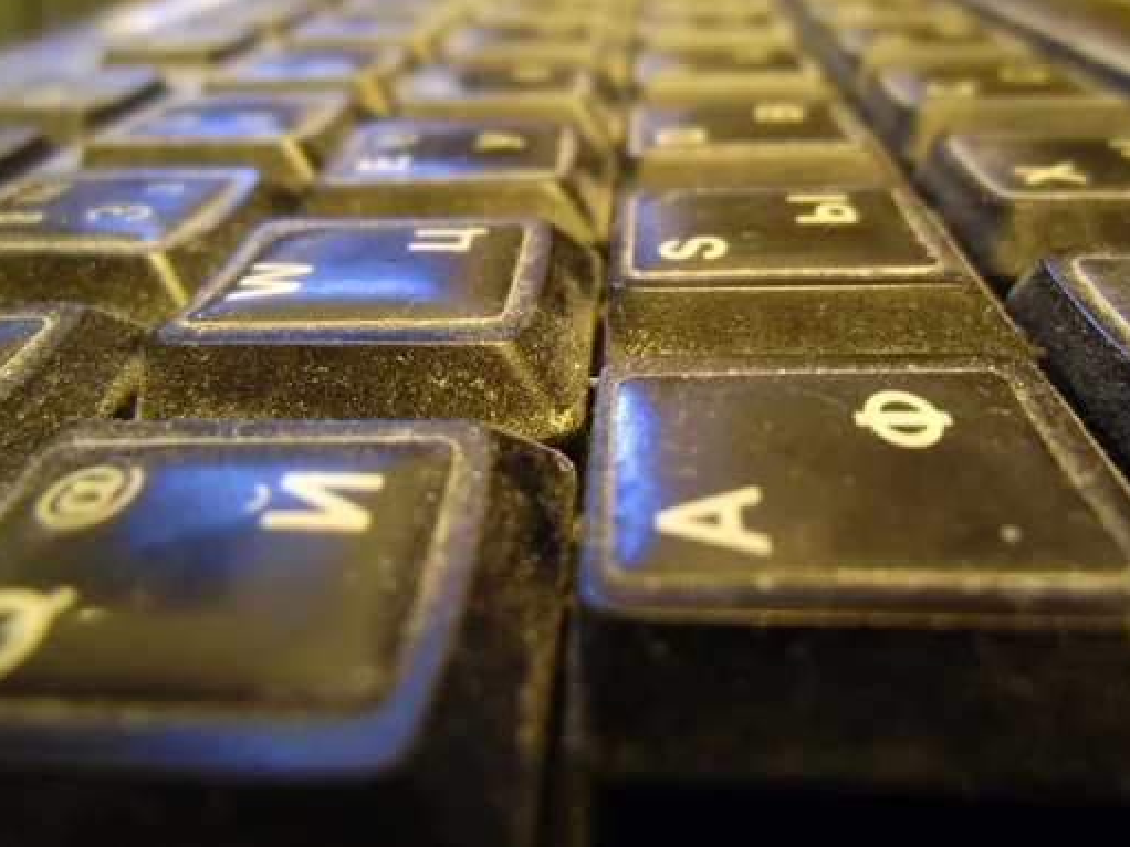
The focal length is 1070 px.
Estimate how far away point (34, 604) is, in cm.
3.0
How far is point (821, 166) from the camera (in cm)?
5.7
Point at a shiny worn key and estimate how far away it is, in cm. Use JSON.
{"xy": [388, 326], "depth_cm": 4.1}
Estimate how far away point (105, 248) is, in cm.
4.8
